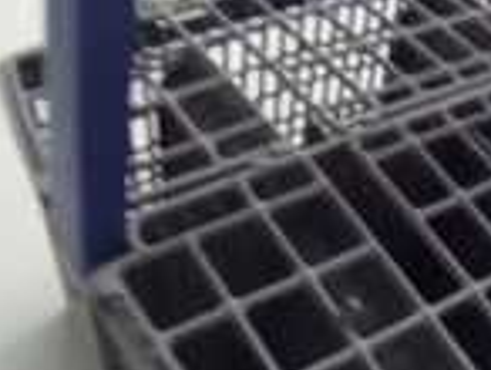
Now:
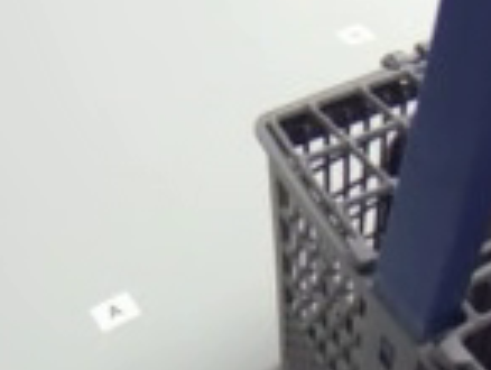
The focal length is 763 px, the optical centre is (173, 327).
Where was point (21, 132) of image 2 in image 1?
out of view
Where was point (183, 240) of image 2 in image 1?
out of view
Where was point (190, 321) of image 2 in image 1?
out of view
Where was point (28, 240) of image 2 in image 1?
out of view
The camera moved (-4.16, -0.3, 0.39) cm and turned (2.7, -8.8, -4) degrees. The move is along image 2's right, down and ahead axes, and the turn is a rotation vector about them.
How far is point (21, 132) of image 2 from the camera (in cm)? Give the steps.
In image 1: out of view, so can't triangulate
Depth by eye ≈ 40.2 cm
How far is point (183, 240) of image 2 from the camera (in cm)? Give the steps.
In image 1: out of view, so can't triangulate
Depth by eye ≈ 33.9 cm
